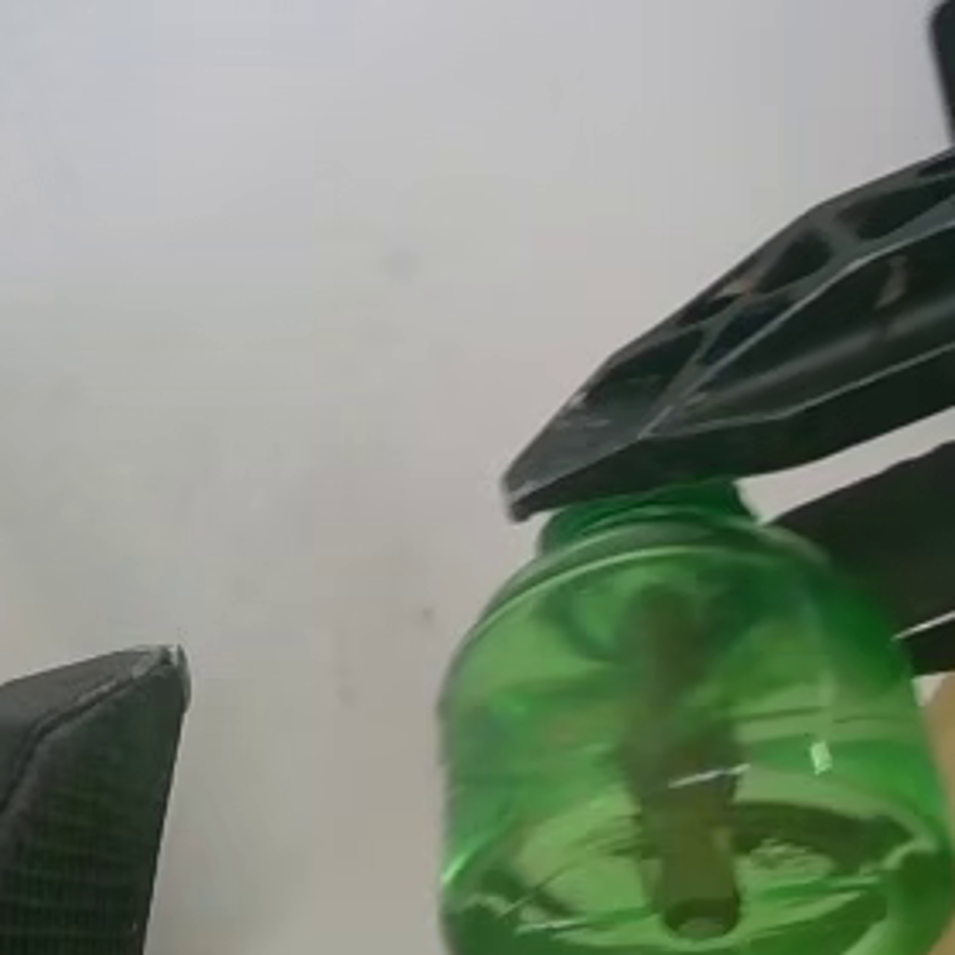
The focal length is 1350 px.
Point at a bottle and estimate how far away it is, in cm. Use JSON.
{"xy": [694, 786], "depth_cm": 10.2}
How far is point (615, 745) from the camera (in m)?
0.106
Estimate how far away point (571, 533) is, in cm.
12.2
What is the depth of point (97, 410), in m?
0.223
